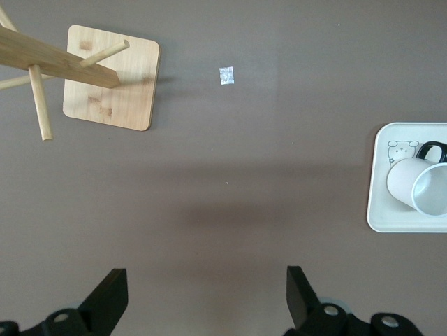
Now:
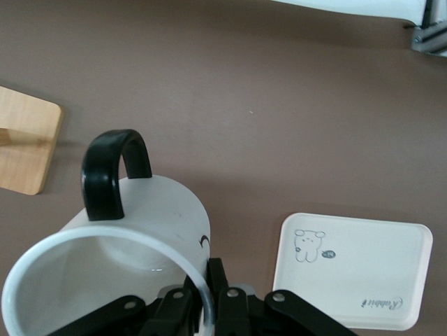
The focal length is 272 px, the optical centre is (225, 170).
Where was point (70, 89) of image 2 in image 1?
[165, 26]
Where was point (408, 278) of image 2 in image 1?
out of view
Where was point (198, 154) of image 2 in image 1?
[289, 74]
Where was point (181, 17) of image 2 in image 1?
out of view
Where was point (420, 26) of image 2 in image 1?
out of view
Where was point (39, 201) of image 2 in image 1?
[149, 136]
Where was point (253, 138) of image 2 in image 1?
[343, 51]
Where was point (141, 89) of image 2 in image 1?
[230, 16]
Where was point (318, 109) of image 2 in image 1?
[410, 11]
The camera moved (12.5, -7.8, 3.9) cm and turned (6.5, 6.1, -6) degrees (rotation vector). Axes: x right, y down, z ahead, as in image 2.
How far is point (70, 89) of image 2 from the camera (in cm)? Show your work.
Same point in image 1: (165, 26)
Lens distortion: small
Corrected for the turn = (165, 26) rotated by (-6.5, -6.1, 6) degrees = (151, 54)
Parallax in x = 151 - 70 = 81 px
Pixels from centre = 151 - 225 = -74 px
Depth = (focal length * move right - pixels from centre * move ahead) / parallax = (272 * 12.5 - (-74) * 3.9) / 81 = (3400 - (-288.6)) / 81 = 3688.6 / 81 = 45.5 cm
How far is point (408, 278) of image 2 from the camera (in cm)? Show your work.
Same point in image 1: out of view, so can't triangulate
Estimated depth ~ 53.9 cm
